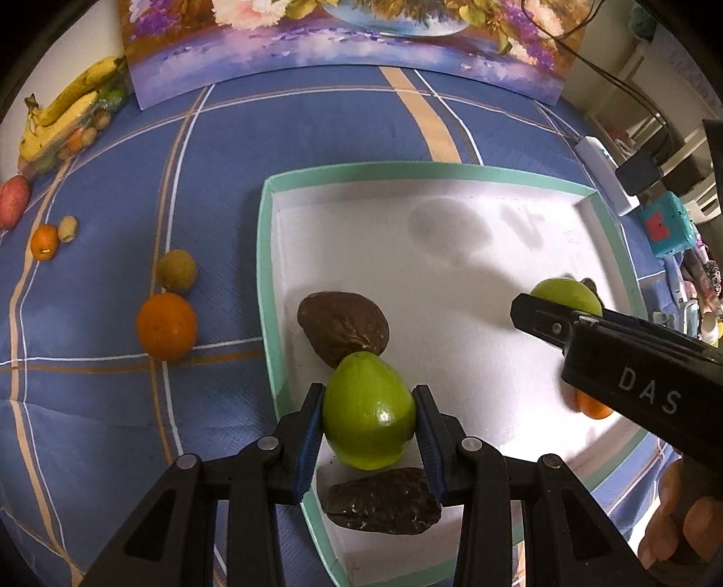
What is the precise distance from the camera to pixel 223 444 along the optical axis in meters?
0.123

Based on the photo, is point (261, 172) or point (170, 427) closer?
point (170, 427)

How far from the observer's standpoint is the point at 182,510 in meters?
0.043

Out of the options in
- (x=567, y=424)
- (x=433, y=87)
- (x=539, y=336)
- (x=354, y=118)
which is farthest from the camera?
(x=433, y=87)

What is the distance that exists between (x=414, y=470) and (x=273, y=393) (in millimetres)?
73

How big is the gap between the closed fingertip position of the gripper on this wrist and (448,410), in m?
0.050

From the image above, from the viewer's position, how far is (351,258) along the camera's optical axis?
155mm

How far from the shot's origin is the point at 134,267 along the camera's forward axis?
0.136 meters

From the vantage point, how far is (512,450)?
0.460ft

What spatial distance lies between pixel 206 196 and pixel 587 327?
0.215 meters

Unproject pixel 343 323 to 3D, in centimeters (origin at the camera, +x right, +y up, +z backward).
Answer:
(-0.9, -0.2, -11.8)

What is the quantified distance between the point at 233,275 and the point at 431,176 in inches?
5.33

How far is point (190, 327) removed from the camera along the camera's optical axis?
0.397 ft

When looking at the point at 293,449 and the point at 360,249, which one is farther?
the point at 360,249

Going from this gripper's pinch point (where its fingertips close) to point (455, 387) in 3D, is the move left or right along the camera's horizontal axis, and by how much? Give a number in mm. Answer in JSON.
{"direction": "right", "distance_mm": 50}

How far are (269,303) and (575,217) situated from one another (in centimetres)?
27.3

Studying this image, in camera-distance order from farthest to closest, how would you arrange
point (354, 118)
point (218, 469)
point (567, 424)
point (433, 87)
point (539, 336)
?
point (433, 87) → point (354, 118) → point (567, 424) → point (539, 336) → point (218, 469)

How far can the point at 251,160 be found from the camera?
0.531 feet

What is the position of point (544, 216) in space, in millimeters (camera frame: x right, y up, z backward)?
(152, 86, -189)

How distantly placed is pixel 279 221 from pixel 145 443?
0.524 ft

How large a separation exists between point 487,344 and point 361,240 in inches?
3.80

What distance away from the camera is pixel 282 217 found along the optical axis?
15.4 cm

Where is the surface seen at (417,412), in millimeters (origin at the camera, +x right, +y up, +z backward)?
(19, -35, -97)

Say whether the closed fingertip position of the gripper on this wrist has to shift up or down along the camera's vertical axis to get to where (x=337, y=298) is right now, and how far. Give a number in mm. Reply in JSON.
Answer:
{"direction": "up", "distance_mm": 44}

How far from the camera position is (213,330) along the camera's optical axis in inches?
5.38

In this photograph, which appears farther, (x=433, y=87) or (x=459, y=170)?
(x=433, y=87)

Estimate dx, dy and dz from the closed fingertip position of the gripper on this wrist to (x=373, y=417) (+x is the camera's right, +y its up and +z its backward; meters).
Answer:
(0.003, 0.001, 0.041)
